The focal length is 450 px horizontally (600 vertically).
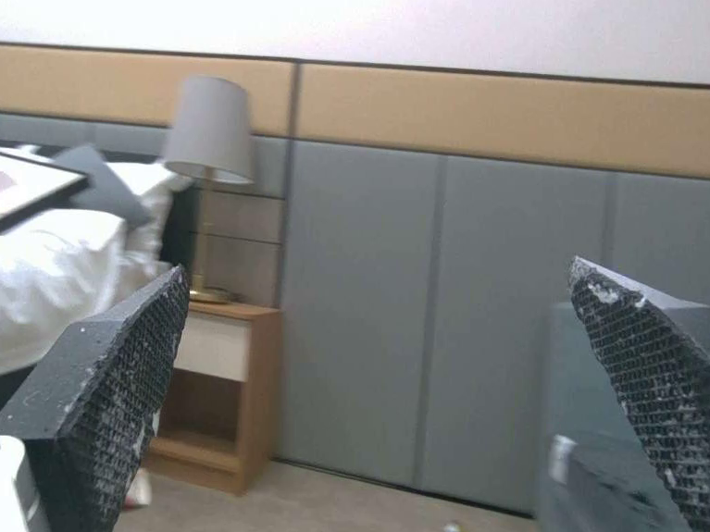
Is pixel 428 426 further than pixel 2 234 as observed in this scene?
Yes

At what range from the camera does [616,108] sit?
5.110ft

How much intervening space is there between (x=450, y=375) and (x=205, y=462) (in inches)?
34.18

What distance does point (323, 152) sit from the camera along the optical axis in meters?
1.73

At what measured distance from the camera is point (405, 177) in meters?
1.67

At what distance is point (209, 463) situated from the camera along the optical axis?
1.48m

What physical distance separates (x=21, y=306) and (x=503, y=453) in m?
1.48

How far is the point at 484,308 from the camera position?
1.61 metres

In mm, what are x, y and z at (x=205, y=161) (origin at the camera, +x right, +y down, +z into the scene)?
(-522, -272, 1554)

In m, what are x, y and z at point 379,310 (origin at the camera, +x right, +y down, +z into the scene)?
(0.088, 0.123, 1.679)

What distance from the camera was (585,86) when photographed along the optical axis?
5.167 feet

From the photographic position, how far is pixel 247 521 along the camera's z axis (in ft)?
4.28

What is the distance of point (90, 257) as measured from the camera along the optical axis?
46.78 inches

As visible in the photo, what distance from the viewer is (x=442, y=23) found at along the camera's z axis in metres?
1.77

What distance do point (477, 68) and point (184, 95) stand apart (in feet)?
3.58

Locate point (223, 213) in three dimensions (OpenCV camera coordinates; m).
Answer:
(-0.524, -0.157, 1.783)

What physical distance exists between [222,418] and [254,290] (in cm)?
39.3

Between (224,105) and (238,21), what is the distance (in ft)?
1.38

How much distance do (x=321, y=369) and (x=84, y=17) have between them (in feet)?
5.10

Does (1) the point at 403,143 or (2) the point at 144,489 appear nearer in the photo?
(2) the point at 144,489
